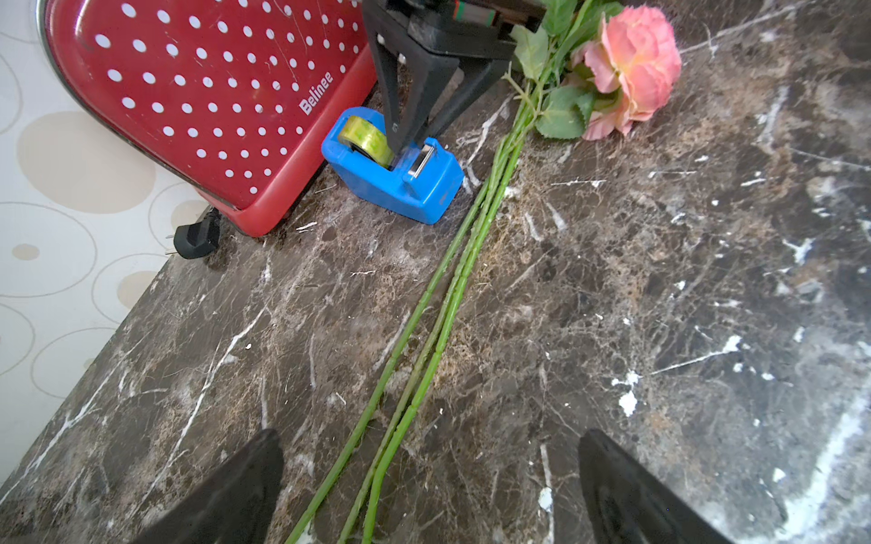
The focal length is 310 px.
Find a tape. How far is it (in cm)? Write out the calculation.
Location: (361, 137)
Opposite edges: (344, 126), (393, 154)
Span in the image = √((393 − 344)² + (154 − 126)²) = 56 px
True span ≈ 4.1 cm
Depth = focal length × true span ÷ span in the image = 310 × 4.1 ÷ 56 = 22.7 cm
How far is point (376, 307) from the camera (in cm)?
24.3
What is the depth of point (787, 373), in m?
0.141
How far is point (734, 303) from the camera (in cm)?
15.8
